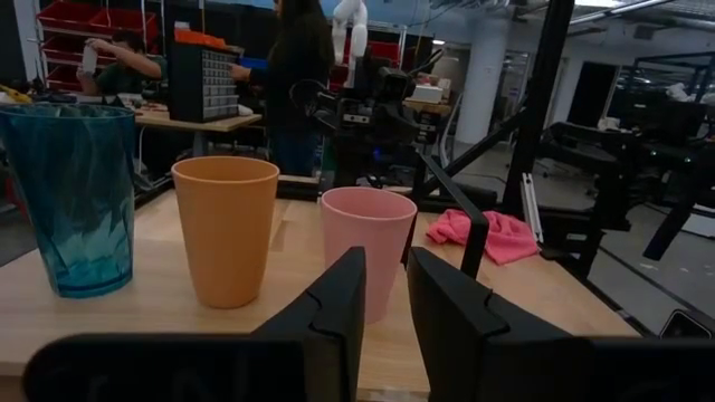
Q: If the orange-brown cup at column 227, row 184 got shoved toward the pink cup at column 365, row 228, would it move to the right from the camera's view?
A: yes
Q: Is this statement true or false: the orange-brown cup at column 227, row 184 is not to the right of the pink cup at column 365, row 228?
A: true
